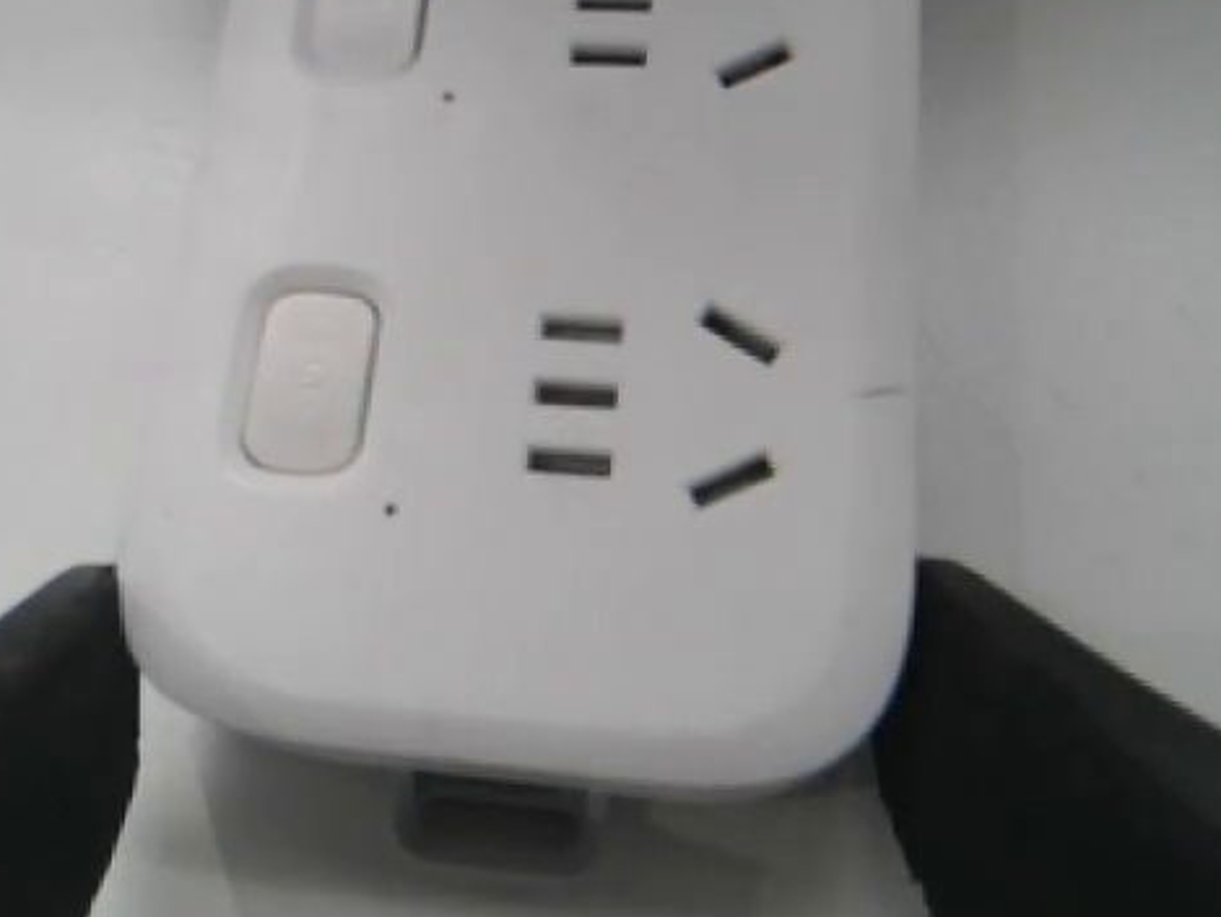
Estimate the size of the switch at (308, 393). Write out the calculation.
Physical size ≈ 1.7 cm
Endpoints: (296, 474), (323, 294)
Size in the image = √((323 - 296)² + (474 - 294)²) = 182 px
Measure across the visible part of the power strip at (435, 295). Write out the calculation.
Physical size ≈ 6.8 cm
Endpoints: (179, 294), (909, 298)
Size in the image = √((909 - 179)² + (298 - 294)²) = 730 px
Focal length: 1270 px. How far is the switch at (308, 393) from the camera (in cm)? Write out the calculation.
Depth = focal length × physical size / size in the image = 1270 × 1.7 / 182 = 11.9 cm
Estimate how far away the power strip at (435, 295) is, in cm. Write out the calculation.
Depth = focal length × physical size / size in the image = 1270 × 6.8 / 730 = 11.8 cm
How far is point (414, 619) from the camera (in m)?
0.11
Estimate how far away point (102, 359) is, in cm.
15.4
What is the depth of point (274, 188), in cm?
12.6
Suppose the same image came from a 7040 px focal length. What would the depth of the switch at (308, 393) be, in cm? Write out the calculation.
Depth = focal length × physical size / size in the image = 7040 × 1.7 / 182 = 65.8 cm
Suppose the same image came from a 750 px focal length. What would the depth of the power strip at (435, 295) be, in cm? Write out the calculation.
Depth = focal length × physical size / size in the image = 750 × 6.8 / 730 = 7.0 cm
